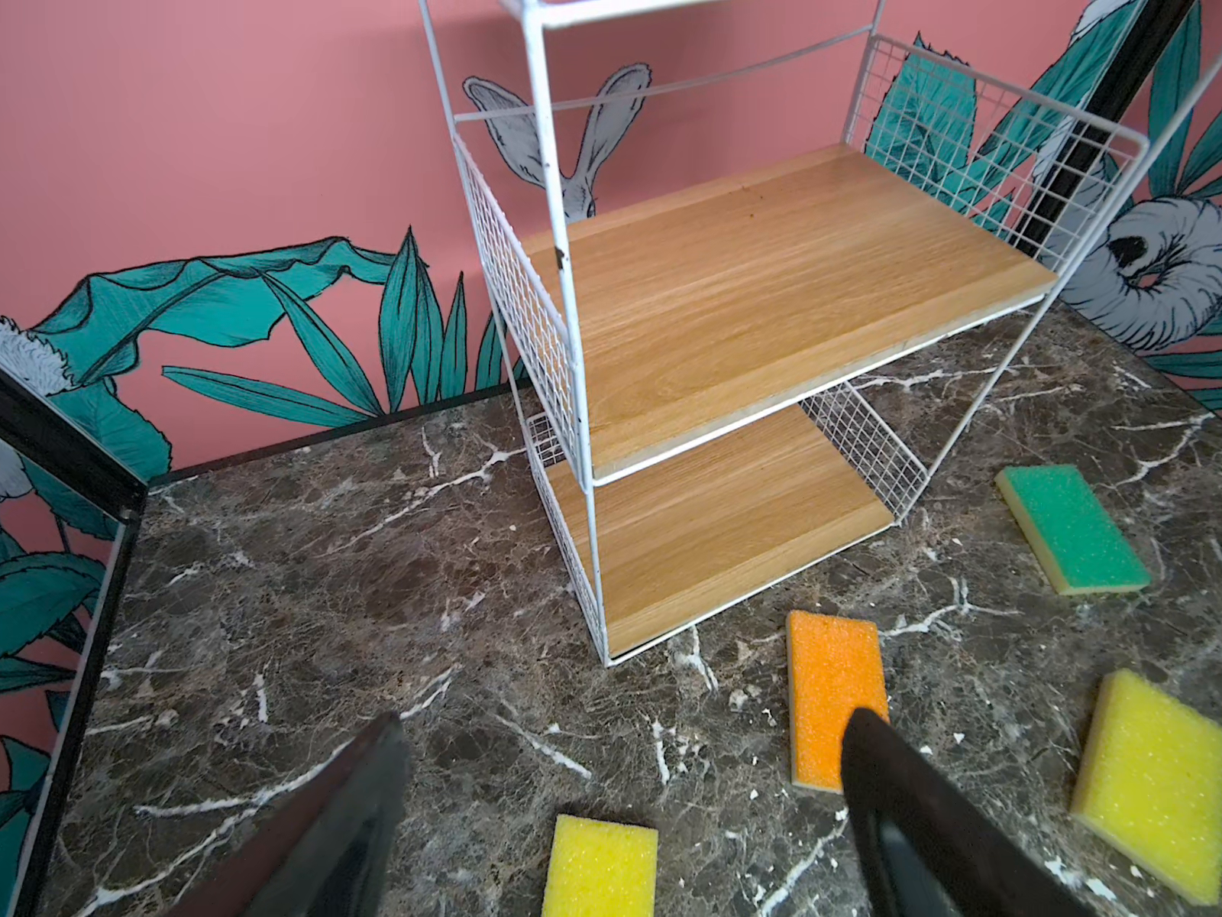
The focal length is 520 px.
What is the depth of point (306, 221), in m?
0.46
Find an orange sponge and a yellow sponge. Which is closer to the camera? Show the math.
Orange sponge: at (835, 670), depth ≈ 39.8 cm
Yellow sponge: at (601, 870), depth ≈ 33.0 cm
Compare the depths: 33.0 < 39.8
Answer: yellow sponge
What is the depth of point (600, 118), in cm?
48.3
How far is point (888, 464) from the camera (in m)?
0.52
